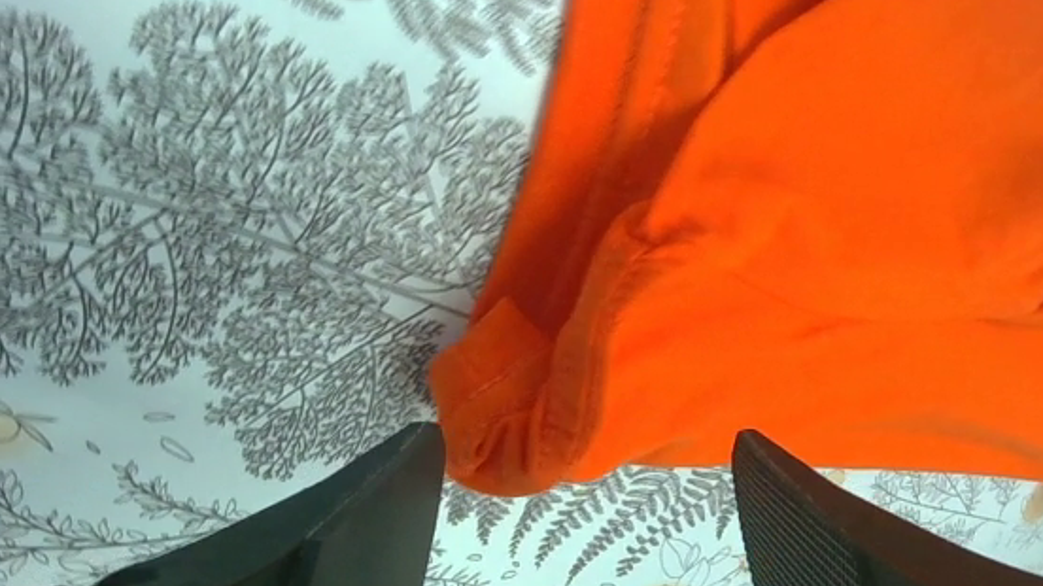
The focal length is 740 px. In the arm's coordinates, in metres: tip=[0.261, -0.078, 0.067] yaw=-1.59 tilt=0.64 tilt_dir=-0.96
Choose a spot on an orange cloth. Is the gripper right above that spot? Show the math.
Orange cloth: at (864, 193)
Where the gripper would land: (510, 368)
Error right in the picture ≈ 0.120 m
Error up in the picture ≈ 0.022 m
Picture right, in the arm's axes = (cos(yaw), sin(yaw)) = (cos(-1.59), sin(-1.59)) = (-0.019, -1.000)
Picture up, in the arm's axes = (-sin(yaw), cos(yaw)) = (1.000, -0.019)
Move = error right × picture right + error up × picture up = 0.120 × (-0.019, -1.000) + 0.022 × (1.000, -0.019) = (0.020, -0.120) m
Target = tip + move = (0.261, -0.078) + (0.020, -0.120) = (0.281, -0.198) m
Distance to move = √(0.020² + (-0.120)²) = 0.122 m
Lined up (within 0.02 m)? 0.122 ≥ 0.02, so no
